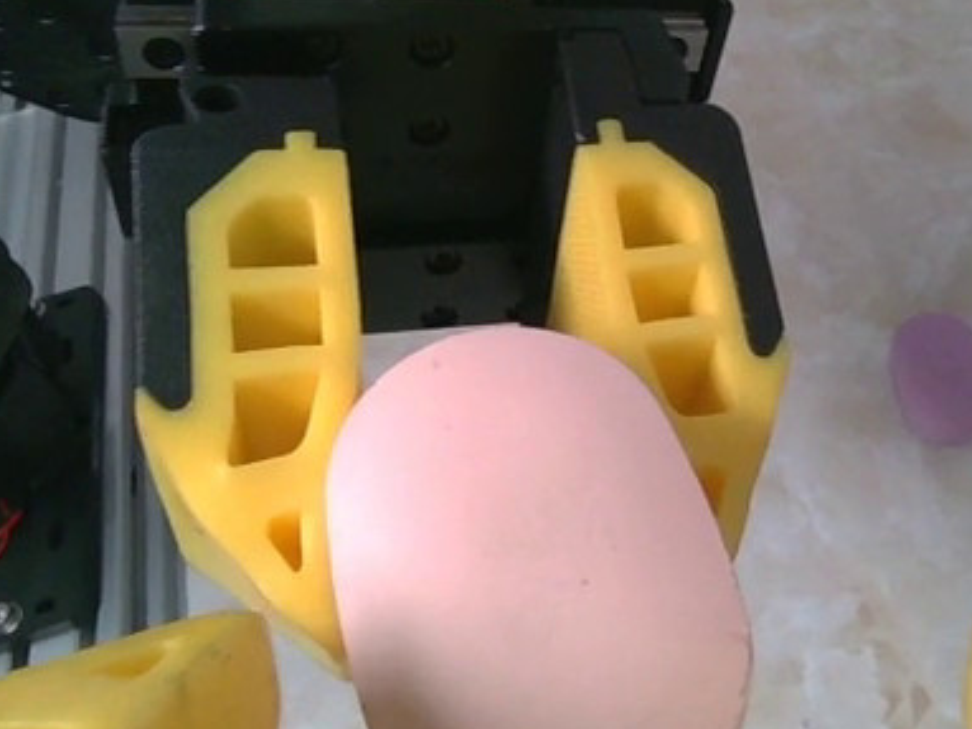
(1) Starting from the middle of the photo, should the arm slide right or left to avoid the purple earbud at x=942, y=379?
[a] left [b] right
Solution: a
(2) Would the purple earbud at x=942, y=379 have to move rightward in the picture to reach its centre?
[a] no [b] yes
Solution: a
